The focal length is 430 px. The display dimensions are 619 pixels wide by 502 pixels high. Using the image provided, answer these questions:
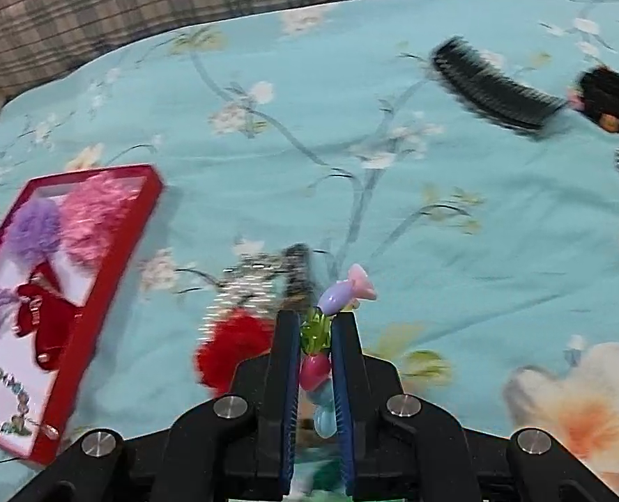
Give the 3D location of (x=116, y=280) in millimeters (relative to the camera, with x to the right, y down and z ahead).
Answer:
(-163, 27, 337)

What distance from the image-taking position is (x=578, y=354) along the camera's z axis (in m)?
0.187

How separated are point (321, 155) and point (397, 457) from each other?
0.310 meters

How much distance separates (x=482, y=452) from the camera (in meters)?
0.071

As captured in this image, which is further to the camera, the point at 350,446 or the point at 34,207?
the point at 34,207

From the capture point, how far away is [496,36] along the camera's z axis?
34.2cm

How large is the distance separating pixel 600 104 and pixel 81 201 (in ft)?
1.478

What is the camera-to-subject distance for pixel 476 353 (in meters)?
0.211

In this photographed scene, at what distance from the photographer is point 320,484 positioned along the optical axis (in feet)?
0.608

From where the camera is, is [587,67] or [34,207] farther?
[34,207]

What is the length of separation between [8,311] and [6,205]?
20.0 cm

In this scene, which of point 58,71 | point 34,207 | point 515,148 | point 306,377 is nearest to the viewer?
point 306,377

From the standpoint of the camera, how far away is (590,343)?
0.615 ft

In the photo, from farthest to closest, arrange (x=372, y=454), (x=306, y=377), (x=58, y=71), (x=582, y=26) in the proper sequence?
(x=58, y=71) → (x=582, y=26) → (x=306, y=377) → (x=372, y=454)

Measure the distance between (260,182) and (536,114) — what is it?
236 mm

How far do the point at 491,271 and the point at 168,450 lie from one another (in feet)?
0.706

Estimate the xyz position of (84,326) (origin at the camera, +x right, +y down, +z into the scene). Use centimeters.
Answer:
(-17.4, 6.2, 29.8)

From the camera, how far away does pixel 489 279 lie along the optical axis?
9.22 inches

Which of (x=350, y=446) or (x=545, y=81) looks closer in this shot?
(x=350, y=446)

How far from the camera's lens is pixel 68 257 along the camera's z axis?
0.380 meters

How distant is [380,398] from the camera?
0.087m

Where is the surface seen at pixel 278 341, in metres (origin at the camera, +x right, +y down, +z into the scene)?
(-0.008, 0.022, 0.103)

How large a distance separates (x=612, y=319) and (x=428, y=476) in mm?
192
